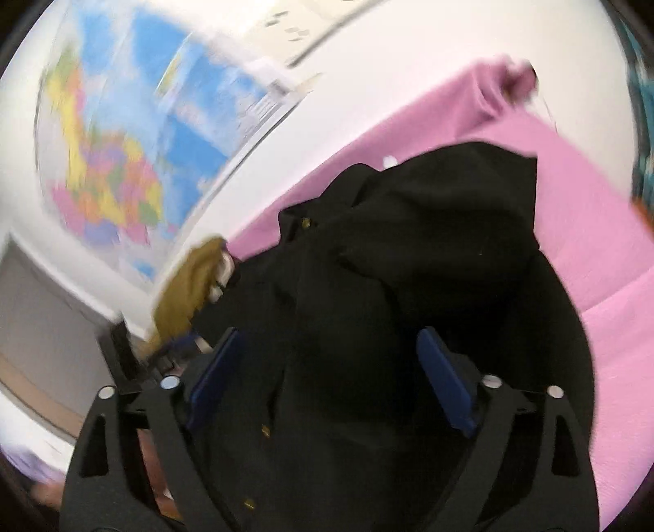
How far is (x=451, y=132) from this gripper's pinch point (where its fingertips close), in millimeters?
290

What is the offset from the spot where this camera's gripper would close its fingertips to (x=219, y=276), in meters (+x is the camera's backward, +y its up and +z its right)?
(-0.350, 0.012, -0.226)

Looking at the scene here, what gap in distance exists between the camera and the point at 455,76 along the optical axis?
222mm

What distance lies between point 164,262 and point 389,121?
0.604 metres

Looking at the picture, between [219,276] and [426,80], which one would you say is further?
[219,276]

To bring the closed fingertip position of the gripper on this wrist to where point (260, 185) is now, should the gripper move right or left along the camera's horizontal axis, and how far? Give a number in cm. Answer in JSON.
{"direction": "left", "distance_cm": 11.3}

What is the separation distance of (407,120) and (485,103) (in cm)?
10.7

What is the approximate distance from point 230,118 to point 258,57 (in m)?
0.097

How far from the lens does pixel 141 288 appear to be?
0.670 m

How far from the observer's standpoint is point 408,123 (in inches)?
10.93

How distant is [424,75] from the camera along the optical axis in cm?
23.1

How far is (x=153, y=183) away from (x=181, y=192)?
63 millimetres

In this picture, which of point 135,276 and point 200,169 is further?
point 135,276

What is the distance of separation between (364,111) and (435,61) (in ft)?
0.391

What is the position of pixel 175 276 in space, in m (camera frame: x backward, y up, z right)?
(-0.489, -0.027, -0.347)

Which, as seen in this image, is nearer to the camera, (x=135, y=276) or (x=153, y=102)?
(x=153, y=102)

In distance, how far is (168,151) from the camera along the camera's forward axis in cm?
31.4

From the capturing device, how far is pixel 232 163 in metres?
0.347

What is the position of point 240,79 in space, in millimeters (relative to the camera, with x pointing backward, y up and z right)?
(-240, 233, -112)

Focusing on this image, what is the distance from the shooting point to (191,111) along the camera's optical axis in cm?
26.6

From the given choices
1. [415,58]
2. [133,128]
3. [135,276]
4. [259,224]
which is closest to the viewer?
[415,58]

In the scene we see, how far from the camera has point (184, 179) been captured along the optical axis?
36.2 centimetres

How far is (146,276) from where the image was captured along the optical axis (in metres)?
0.611

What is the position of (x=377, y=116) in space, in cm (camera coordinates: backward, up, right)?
(-28.8, 19.5, 6.3)

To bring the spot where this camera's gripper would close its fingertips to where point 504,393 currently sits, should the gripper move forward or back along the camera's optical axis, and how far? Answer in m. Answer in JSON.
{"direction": "back", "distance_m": 0.067}

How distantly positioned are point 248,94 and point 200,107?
0.241 ft

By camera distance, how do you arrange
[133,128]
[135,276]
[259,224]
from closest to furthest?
[133,128] < [259,224] < [135,276]
